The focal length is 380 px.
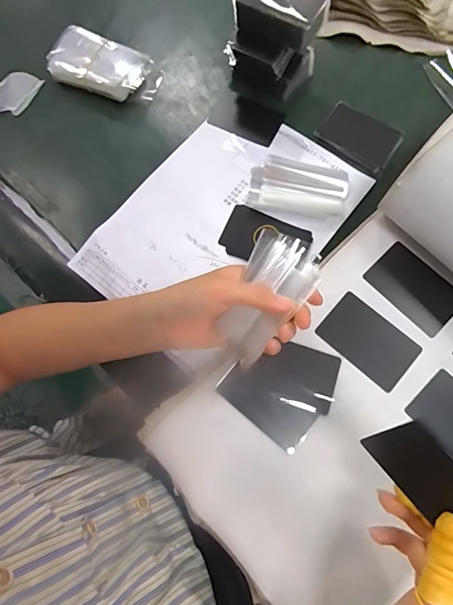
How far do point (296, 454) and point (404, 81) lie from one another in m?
0.47

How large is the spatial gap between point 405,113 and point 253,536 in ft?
1.62

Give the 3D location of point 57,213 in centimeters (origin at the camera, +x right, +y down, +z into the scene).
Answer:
(-20.1, -10.6, 44.8)

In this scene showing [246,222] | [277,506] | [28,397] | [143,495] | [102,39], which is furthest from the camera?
[28,397]

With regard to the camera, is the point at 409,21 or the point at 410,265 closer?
the point at 410,265

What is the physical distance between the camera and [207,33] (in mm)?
498

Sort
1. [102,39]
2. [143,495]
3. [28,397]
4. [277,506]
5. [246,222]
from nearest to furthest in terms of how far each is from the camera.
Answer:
[277,506] < [143,495] < [246,222] < [102,39] < [28,397]

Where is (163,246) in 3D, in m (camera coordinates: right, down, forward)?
(-0.071, -0.064, 0.426)

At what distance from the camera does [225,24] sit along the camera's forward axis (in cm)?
50.3

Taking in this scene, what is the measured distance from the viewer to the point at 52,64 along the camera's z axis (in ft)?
1.52

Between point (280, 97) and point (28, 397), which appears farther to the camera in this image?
point (28, 397)

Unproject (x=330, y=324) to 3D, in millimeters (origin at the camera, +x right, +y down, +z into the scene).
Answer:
(98, 21, 353)

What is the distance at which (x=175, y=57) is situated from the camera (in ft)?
1.59

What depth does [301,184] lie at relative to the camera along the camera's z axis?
435mm

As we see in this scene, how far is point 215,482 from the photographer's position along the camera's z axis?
0.32 metres

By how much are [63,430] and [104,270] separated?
25.2cm

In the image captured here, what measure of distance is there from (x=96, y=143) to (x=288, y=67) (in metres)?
0.25

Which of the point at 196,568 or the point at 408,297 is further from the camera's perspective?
the point at 408,297

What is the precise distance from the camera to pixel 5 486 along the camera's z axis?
279 mm

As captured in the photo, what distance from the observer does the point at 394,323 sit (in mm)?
355

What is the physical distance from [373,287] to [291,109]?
10.01 inches

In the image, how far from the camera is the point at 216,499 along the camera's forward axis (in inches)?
12.59

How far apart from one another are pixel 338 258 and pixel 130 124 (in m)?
0.31
